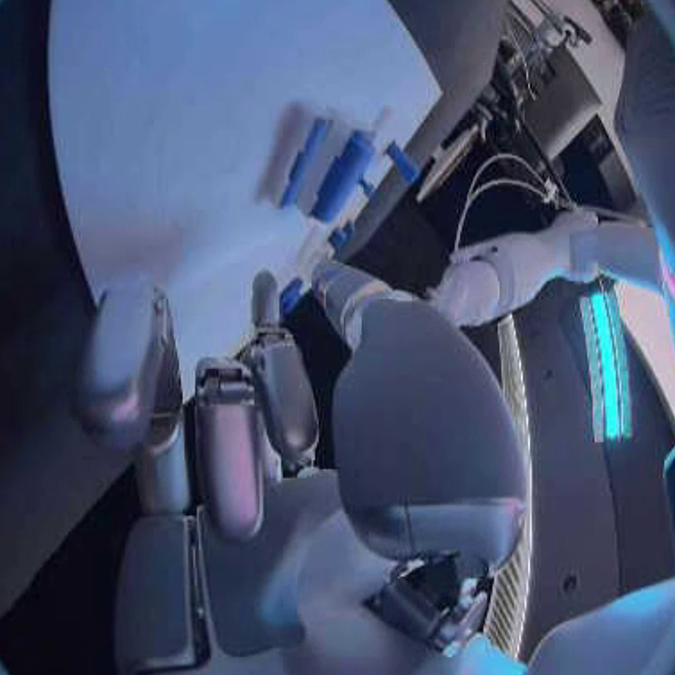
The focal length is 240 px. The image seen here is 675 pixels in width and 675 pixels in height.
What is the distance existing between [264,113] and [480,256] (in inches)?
15.40

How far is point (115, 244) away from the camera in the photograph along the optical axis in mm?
69

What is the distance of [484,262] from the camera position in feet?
1.17

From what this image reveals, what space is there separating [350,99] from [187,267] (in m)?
0.14

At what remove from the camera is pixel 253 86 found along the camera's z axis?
0.08 m

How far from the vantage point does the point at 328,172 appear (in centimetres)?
15.4

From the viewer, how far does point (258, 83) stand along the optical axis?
0.251 ft

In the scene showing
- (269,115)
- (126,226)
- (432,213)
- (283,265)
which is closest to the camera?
(126,226)

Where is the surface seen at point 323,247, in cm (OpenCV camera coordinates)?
(-2.1, -10.7, 35.0)

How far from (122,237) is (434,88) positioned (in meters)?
0.34

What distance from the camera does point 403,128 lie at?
247 mm

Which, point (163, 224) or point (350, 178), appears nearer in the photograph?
point (163, 224)

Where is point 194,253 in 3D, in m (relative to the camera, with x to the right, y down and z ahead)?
(-0.083, -0.040, 0.122)

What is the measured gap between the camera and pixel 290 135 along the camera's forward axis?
0.12m

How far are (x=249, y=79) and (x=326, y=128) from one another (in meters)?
0.06

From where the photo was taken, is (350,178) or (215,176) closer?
(215,176)

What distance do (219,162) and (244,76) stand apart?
3.5 centimetres

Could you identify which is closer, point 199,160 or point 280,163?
point 199,160

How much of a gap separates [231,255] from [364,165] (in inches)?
4.23

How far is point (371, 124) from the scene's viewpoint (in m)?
0.18

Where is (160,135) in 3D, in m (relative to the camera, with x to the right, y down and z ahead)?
(-0.061, -0.057, 0.059)

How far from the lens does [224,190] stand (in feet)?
0.36

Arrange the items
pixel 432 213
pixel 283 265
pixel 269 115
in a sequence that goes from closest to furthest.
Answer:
pixel 269 115, pixel 283 265, pixel 432 213
